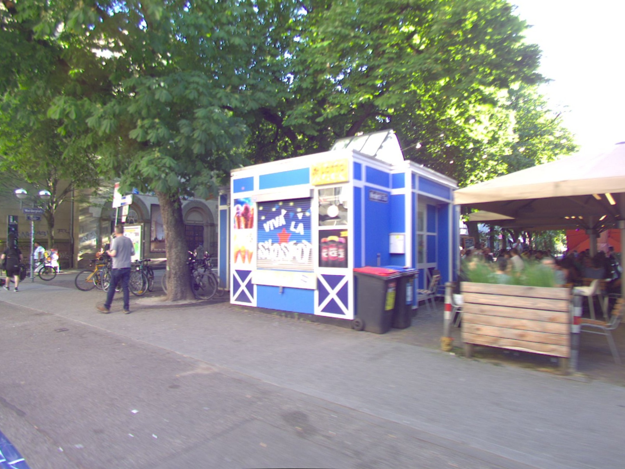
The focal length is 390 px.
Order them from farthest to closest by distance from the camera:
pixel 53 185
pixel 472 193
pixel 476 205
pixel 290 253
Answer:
pixel 53 185, pixel 476 205, pixel 290 253, pixel 472 193

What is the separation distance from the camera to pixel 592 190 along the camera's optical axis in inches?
239

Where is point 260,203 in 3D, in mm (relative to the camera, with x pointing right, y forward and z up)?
(-1095, 8159, 632)

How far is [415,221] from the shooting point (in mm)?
8162

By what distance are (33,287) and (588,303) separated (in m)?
16.8

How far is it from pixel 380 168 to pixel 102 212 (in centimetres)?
2159

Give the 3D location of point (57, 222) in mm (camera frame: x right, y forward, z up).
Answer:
(-15173, 22498, 702)

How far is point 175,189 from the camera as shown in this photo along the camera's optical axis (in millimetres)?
8153

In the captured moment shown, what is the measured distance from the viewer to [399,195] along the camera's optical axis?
26.7 feet

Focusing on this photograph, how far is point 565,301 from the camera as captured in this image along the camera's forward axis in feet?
15.7

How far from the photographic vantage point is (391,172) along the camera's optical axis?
322 inches

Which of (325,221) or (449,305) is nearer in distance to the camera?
(325,221)

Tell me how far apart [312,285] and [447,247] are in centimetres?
461

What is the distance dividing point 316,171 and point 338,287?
2102 mm

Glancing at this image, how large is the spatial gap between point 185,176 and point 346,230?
4695mm

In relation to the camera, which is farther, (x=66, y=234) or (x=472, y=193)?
(x=66, y=234)

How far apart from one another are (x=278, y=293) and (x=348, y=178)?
265cm

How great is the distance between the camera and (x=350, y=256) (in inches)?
270

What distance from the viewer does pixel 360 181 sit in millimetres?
7108

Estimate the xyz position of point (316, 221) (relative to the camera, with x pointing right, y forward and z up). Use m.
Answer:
(0.08, 7.31, 0.25)

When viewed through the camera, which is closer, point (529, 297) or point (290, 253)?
point (529, 297)

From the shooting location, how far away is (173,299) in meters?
9.77

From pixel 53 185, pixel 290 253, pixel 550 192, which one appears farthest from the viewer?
pixel 53 185
